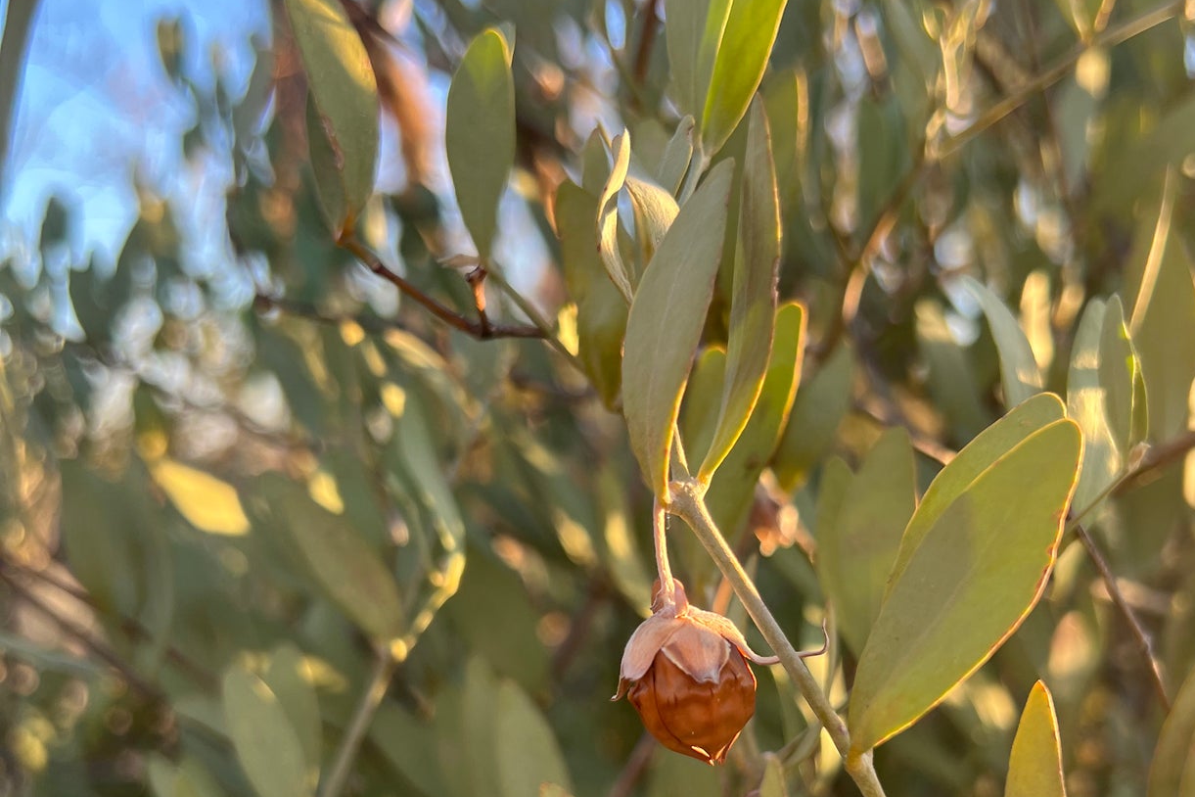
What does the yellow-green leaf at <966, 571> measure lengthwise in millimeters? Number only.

34

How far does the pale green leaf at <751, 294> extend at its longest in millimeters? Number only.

36

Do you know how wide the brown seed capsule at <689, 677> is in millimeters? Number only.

12

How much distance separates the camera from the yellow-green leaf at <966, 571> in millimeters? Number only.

161

